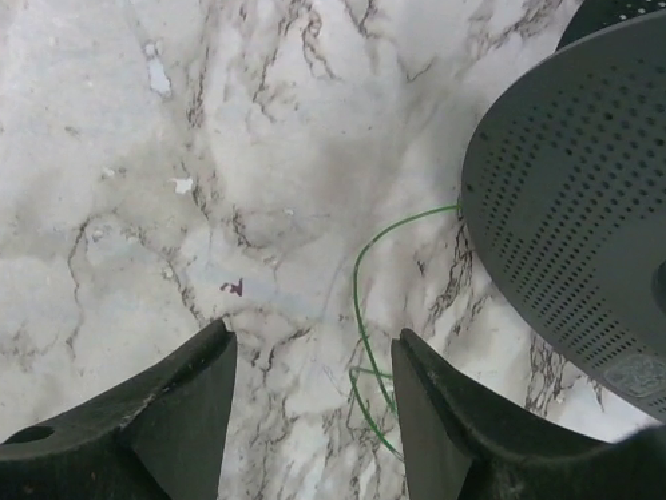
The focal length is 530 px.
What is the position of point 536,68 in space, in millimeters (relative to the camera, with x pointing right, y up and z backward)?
(55, 49, -144)

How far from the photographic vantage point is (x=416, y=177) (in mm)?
239

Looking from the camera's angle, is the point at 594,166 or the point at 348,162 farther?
the point at 348,162

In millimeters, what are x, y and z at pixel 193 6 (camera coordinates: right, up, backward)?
(-54, 94, -206)

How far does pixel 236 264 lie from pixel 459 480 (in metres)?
0.160

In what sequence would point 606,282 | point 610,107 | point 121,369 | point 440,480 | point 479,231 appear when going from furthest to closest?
point 479,231 > point 121,369 > point 606,282 > point 610,107 > point 440,480

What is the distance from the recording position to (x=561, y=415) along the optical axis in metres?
0.274

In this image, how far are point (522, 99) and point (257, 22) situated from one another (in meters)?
0.115

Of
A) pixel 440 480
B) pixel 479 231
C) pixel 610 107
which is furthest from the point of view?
pixel 479 231

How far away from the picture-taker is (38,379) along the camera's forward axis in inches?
7.75

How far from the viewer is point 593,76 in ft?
0.438

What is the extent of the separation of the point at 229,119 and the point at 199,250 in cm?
5.4

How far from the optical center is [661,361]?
19.6 cm

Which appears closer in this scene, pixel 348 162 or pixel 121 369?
pixel 121 369

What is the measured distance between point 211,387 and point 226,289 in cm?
9.7

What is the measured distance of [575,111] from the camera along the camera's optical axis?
0.472 feet

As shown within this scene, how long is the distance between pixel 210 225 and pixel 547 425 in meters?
0.162

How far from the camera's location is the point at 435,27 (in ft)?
0.778

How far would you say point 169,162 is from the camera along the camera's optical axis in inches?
8.14

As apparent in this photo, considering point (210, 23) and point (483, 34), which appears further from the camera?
point (483, 34)

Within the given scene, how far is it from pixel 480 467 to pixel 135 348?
6.94 inches

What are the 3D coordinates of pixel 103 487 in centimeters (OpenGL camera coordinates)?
(-2.9, -3.0, -6.5)

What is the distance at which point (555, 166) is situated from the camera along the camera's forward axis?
16.4 centimetres
